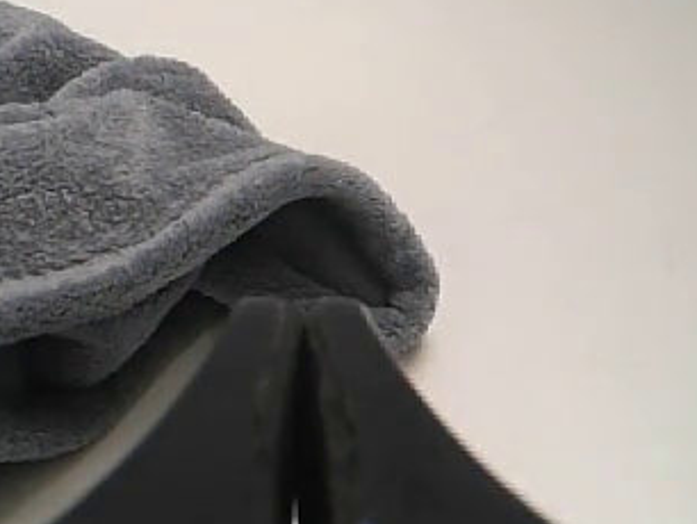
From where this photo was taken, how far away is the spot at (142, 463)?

0.08 metres

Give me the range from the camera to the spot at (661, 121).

0.50 metres

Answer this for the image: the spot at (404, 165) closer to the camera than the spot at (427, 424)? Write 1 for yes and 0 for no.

0

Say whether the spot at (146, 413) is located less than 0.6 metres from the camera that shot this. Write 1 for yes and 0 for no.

1

